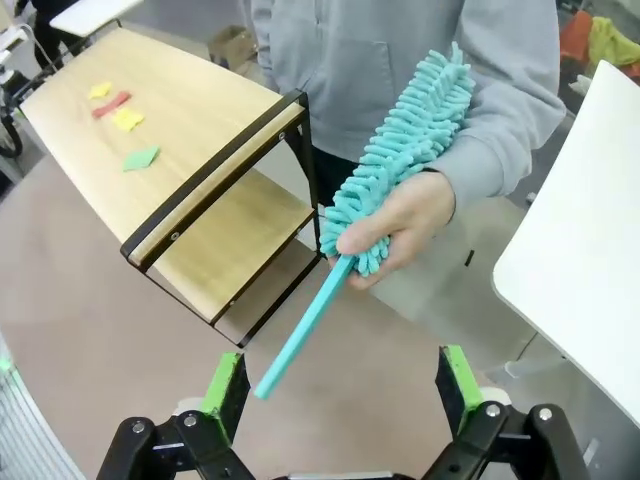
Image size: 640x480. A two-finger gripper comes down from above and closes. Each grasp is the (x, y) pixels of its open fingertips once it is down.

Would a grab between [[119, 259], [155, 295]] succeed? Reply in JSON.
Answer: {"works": false, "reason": "off_balance"}

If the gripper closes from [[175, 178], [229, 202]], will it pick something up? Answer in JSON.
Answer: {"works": true}

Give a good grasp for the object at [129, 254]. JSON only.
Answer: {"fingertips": [[205, 156], [264, 162]]}

